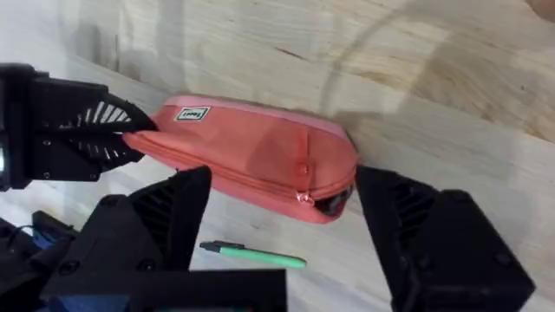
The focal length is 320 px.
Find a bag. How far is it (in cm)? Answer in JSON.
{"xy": [278, 154], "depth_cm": 27.8}
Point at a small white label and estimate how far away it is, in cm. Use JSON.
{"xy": [192, 113], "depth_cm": 32.5}
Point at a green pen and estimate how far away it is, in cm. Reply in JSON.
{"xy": [231, 250], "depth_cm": 40.7}
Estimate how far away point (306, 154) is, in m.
0.272
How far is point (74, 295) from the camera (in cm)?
9.5
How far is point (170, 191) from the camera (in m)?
0.155
